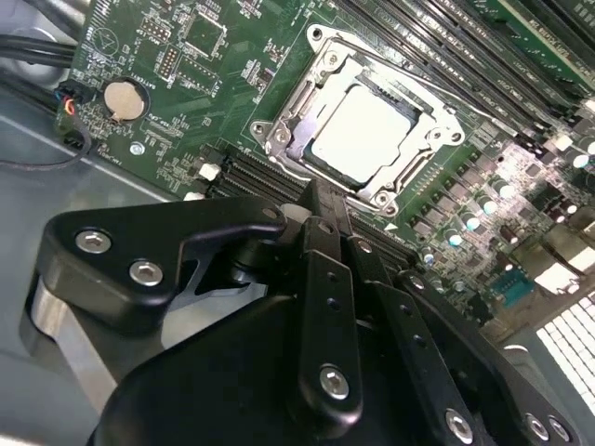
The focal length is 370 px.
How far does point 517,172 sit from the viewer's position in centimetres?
21.8

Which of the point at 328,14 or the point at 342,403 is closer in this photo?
the point at 342,403

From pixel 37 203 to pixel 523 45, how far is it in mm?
238

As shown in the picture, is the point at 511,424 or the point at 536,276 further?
the point at 536,276

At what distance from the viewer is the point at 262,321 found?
7.8cm

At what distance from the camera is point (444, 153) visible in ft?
0.694

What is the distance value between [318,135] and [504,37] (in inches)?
4.00

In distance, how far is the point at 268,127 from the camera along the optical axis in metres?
0.202

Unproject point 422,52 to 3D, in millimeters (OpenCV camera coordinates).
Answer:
(63, -84, 181)

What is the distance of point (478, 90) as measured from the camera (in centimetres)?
19.2

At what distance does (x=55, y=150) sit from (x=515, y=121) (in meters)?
0.253

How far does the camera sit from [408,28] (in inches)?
6.90

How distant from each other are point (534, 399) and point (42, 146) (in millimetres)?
235

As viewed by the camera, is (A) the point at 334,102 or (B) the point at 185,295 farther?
(A) the point at 334,102

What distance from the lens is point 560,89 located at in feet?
0.623

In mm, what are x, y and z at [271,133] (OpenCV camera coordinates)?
(-14, -48, 200)

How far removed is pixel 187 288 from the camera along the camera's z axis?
0.303 ft

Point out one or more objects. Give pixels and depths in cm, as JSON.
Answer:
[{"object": "cpu", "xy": [365, 131], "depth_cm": 19.6}]
